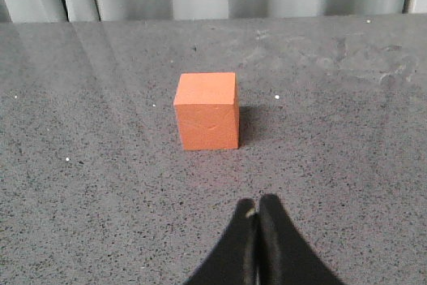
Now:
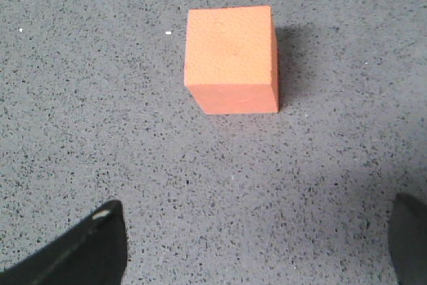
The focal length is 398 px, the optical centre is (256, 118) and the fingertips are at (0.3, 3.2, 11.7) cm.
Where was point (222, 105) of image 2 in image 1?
[196, 135]
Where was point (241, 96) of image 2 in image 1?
[211, 121]
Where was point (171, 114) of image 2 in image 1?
[155, 150]
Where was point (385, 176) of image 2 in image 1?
[317, 182]
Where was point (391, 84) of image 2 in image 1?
[319, 134]
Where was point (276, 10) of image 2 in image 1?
[240, 98]
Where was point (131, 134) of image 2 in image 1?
[121, 162]
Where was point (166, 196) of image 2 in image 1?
[142, 198]
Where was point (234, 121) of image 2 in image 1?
[204, 154]
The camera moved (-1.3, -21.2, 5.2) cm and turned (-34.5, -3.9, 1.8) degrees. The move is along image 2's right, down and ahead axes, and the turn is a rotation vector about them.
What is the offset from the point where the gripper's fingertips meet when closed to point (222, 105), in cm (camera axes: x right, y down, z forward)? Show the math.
In image 1: (196, 135)
Lens distortion: small
Without the rotation = (196, 135) rotated by (34.5, 3.9, -1.8) degrees = (213, -128)
Disparity in y = -128 − 105 = -233 px
Pixels from centre = -128 − 118 = -246 px
Depth = (focal length × move down − pixels from centre × move ahead) ÷ disparity = (398 × (-21.2) − (-246) × 5.2) ÷ (-233) = (-8437.6 − (-1279.2)) ÷ (-233) = -7158.4 ÷ (-233) = 30.7 cm
Right of the camera = (x − centre x) × depth ÷ focal length = (222 − 256) × 30.7 ÷ 398 = -2.6 cm
Down from the camera = (y − centre y) × depth ÷ focal length = (105 − 118) × 30.7 ÷ 398 = -1.0 cm
Offset = (right, down, depth) − fingertips = (-2.6, -1.0, 30.7) − (0.3, 3.2, 11.7) = (-2.9, -4.2, 19.0) cm
If I closed now, would that point be between the fingertips? no
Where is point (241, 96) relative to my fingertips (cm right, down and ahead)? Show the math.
In image 1: (211, 121)
Lens distortion: small
Without the rotation = (211, 121) rotated by (34.5, 3.9, -1.8) degrees = (229, -149)
Disparity in y = -149 − 96 = -245 px
Pixels from centre = -149 − 118 = -267 px
Depth = (focal length × move down − pixels from centre × move ahead) ÷ disparity = (398 × (-21.2) − (-267) × 5.2) ÷ (-245) = (-8437.6 − (-1388.4)) ÷ (-245) = -7049.2 ÷ (-245) = 28.8 cm
Right of the camera = (x − centre x) × depth ÷ focal length = (241 − 256) × 28.8 ÷ 398 = -1.1 cm
Down from the camera = (y − centre y) × depth ÷ focal length = (96 − 118) × 28.8 ÷ 398 = -1.6 cm
Offset = (right, down, depth) − fingertips = (-1.1, -1.6, 28.8) − (0.3, 3.2, 11.7) = (-1.4, -4.8, 17.1) cm
If I closed now, would that point be between the fingertips? no
